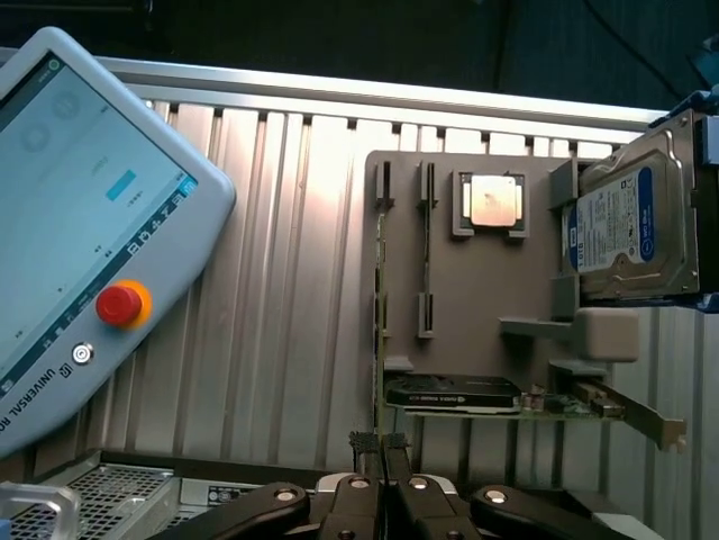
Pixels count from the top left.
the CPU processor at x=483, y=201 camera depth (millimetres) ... 367
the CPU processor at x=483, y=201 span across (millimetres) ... 57
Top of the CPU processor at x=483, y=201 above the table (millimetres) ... 23
